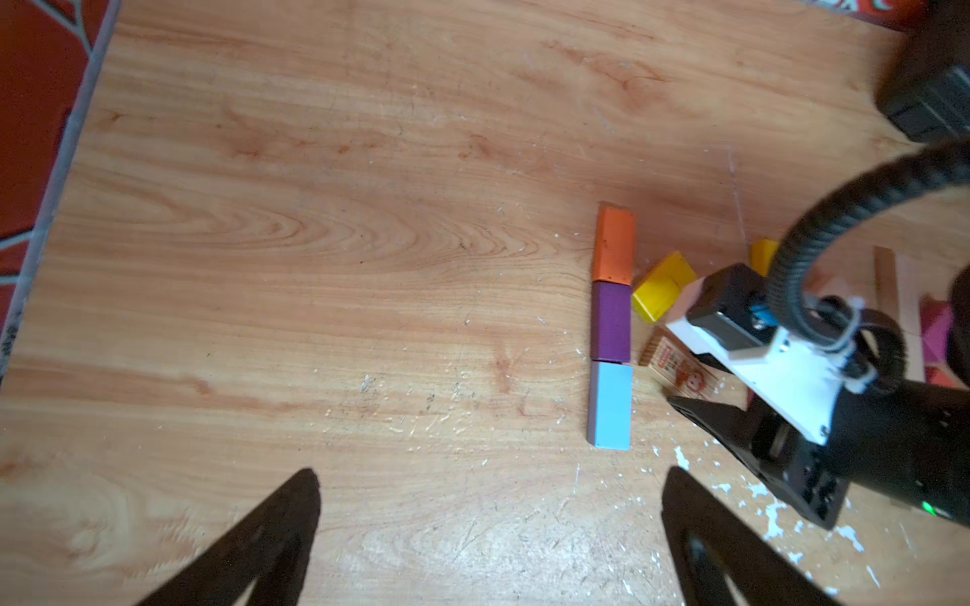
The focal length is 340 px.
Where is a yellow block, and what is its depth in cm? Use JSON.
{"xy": [658, 291], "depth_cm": 28.9}
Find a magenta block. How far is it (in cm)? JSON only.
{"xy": [611, 295], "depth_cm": 28.0}
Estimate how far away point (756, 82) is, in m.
0.364
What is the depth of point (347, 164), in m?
0.273
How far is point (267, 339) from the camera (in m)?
0.242
